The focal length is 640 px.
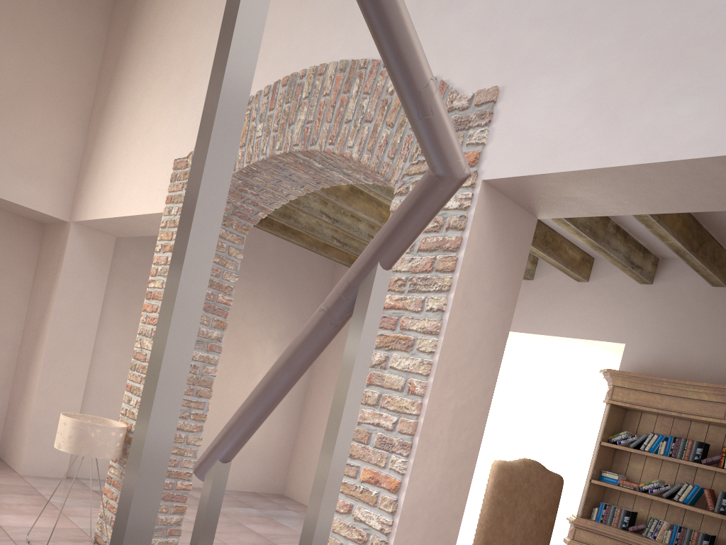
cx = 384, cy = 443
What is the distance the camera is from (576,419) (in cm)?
838

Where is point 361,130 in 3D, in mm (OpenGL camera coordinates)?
(-104, 1389, -2850)

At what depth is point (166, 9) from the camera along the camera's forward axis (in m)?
4.61

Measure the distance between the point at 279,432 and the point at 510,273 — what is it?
5.27m

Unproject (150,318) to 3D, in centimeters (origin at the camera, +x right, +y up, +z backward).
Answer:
(-150, 81, -413)

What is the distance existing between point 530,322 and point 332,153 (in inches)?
118

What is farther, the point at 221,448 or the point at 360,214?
the point at 360,214

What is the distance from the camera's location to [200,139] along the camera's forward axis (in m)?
0.64

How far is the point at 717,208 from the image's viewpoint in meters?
2.10

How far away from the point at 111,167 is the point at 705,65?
4509mm

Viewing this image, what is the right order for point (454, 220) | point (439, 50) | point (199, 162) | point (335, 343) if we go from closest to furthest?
point (199, 162) < point (454, 220) < point (439, 50) < point (335, 343)

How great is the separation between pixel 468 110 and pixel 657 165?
2.74 feet

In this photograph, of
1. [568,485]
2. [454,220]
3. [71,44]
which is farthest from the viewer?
[568,485]

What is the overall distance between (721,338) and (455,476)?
2897mm

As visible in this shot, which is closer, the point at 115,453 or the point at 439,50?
the point at 439,50

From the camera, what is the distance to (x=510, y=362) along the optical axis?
30.2 ft

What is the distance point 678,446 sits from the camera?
14.4 ft

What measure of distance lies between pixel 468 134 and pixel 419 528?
1.50 metres

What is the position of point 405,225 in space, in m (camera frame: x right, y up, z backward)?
(0.03, 0.30, -0.89)

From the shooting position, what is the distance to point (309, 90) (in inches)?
125

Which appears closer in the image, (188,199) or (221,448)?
(188,199)

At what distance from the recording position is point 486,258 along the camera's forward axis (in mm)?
2451

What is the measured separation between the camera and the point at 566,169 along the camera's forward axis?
82.7 inches
